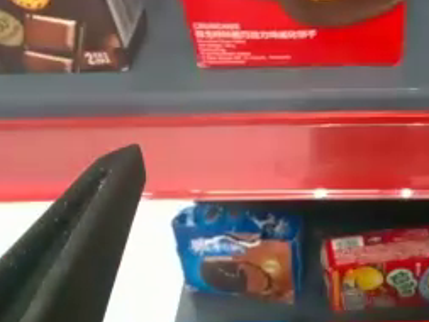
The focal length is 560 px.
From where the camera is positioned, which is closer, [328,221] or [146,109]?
[146,109]

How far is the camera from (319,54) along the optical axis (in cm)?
25.0

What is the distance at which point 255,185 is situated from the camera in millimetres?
257

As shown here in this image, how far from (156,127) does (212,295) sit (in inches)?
16.61

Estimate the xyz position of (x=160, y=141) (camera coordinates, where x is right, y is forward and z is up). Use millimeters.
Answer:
(-23, 256, 8)

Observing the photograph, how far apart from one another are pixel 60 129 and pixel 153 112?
42 millimetres

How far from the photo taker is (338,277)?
0.55 meters

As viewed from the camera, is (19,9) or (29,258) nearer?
(29,258)

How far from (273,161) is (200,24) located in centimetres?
6.8

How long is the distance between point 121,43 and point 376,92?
11.8 cm

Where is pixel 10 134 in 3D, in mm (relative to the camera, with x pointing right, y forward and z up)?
(-89, 270, 11)

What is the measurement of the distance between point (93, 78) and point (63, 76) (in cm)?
1.5

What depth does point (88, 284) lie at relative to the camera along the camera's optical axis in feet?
0.34

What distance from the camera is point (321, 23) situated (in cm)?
23.9

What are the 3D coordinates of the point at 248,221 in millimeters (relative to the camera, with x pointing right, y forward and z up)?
(37, 588, -64)

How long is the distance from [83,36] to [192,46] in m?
0.05

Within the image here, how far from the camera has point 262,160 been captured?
25.0 cm

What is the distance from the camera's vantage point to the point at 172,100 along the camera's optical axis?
0.838 feet

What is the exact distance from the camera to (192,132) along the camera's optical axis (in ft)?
0.82

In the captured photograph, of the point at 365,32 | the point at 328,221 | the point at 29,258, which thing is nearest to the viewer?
the point at 29,258

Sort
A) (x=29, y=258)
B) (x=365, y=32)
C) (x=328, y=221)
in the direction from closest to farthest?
(x=29, y=258), (x=365, y=32), (x=328, y=221)

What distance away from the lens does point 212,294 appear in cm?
64.0
